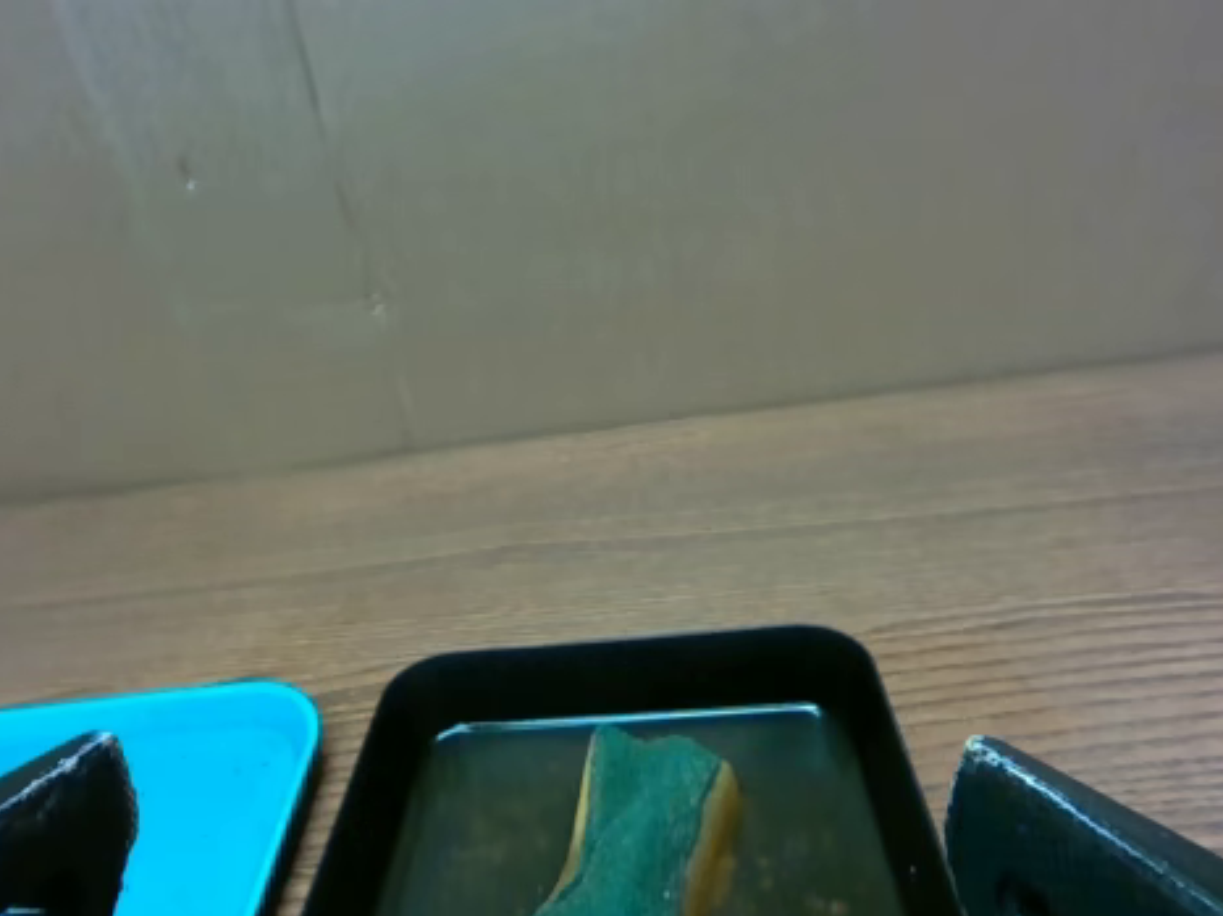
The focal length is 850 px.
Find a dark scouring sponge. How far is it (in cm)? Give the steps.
Location: (639, 888)
Endpoints: (573, 830), (722, 888)
Span in the image = sqrt((722 - 573)^2 + (888 - 830)^2) = 160 px
Physical span ≈ 5.3 cm
Distance from the camera = focal length * physical span / span in the image = 850 * 5.3 / 160 = 28.2 cm
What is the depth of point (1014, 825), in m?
0.082
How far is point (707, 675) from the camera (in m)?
0.339
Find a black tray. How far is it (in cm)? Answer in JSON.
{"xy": [447, 843], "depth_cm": 31.2}
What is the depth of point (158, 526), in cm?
62.7
